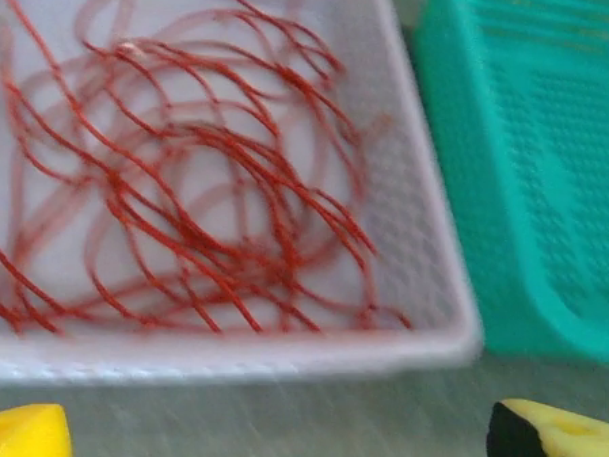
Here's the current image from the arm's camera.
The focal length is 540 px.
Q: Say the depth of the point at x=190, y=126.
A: It's about 35.4 centimetres away.
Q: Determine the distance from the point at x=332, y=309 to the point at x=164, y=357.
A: Looks like 13.3 centimetres.
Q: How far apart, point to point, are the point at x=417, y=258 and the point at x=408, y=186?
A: I'd say 4.2 centimetres.
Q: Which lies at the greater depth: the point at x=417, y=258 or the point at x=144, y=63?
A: The point at x=144, y=63, I'd say.
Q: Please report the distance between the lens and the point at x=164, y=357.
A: Roughly 20.1 centimetres.
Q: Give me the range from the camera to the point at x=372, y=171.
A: Looks like 34.4 centimetres.
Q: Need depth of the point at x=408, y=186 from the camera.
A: It's about 29.8 centimetres away.
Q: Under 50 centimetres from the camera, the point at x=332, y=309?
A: yes
